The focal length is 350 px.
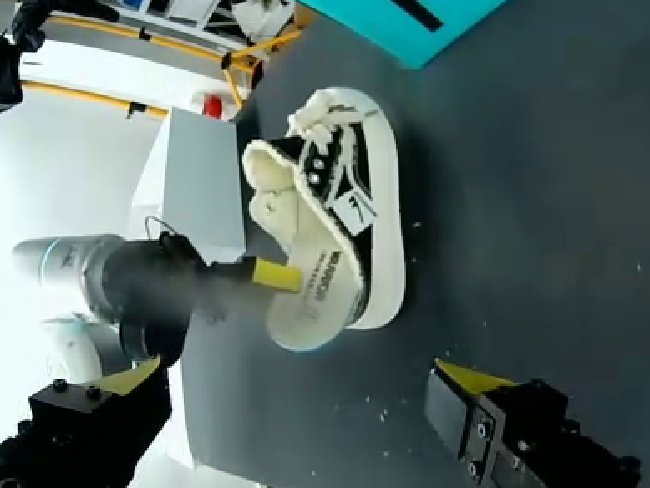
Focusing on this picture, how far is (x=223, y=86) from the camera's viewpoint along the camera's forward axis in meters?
2.20

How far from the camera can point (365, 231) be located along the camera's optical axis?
0.883ft

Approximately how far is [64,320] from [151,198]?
0.56 meters

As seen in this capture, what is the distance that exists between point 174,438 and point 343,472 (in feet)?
3.77

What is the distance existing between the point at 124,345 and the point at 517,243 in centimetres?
31.9

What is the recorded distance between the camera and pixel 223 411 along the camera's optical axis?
563 millimetres

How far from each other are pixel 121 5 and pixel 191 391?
7.652ft

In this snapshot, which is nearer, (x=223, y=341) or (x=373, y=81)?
(x=373, y=81)

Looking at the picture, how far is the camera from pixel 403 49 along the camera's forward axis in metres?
0.29

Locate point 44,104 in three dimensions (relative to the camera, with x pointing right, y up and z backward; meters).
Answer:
(-1.595, 0.814, -1.434)

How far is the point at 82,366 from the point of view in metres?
0.29

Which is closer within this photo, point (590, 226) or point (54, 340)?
point (590, 226)

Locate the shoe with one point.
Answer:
(333, 224)

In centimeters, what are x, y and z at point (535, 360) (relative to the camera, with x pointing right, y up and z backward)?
(14.7, -7.9, -20.3)

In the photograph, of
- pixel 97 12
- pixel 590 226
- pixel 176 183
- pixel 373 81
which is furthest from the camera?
pixel 97 12

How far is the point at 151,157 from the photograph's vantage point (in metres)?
0.69

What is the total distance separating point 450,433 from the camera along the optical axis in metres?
0.08

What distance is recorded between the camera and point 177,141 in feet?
1.86
